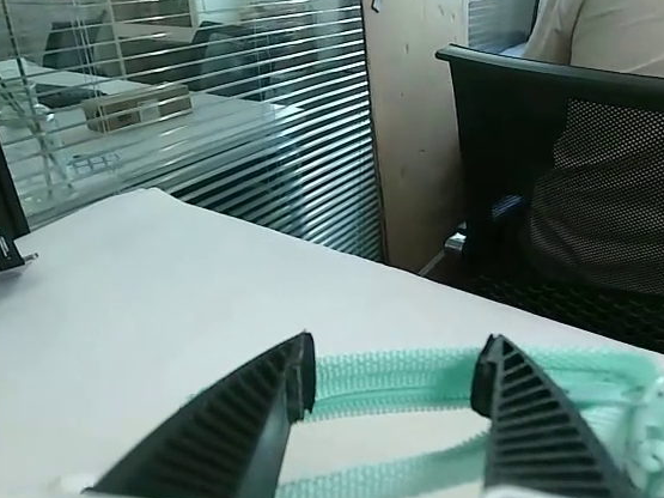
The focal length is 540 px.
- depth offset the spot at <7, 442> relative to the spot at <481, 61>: -23.4 centimetres
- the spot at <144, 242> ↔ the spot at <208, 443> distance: 59.5 centimetres
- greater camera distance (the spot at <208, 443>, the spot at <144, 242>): the spot at <144, 242>
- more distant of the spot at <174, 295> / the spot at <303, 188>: the spot at <303, 188>
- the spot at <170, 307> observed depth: 53.1 centimetres
